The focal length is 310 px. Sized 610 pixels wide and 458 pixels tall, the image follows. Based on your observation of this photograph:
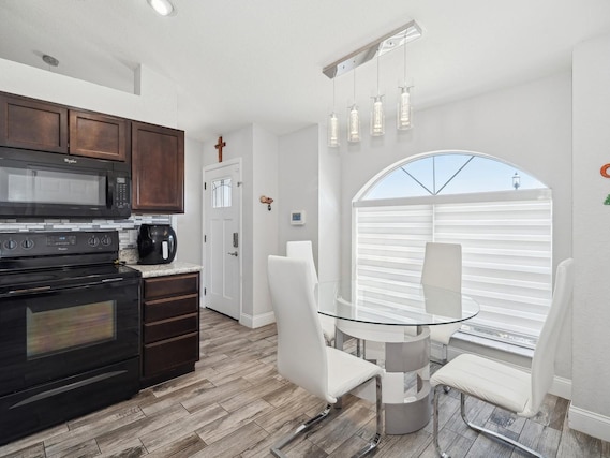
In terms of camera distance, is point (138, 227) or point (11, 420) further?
point (138, 227)

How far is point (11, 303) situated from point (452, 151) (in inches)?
144

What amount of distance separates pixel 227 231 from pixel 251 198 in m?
0.70

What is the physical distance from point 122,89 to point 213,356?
2.79 m

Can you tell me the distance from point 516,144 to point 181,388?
350 cm

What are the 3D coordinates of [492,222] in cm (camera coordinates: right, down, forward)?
(174, -6, 281)

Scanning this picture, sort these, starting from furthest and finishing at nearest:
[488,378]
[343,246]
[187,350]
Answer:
[343,246]
[187,350]
[488,378]

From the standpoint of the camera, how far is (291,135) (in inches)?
162

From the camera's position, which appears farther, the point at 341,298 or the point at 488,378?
the point at 341,298

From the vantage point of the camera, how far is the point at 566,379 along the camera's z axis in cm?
239

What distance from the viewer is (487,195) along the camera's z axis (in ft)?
9.29

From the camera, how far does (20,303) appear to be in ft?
6.06

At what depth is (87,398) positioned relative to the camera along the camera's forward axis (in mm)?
2075

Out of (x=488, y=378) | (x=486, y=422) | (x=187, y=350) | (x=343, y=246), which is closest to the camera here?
(x=488, y=378)

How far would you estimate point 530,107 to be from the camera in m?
2.58

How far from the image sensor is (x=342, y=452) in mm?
1787

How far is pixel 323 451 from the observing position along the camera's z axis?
1.80 m

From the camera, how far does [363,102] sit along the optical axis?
309cm

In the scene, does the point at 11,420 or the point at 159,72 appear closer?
the point at 11,420

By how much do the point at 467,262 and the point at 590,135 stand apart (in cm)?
138

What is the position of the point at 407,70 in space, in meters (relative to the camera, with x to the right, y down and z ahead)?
(0.83, -1.28, 2.45)

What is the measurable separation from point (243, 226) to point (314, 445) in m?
2.73

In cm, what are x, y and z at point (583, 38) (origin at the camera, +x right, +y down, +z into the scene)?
(182, -125, 198)
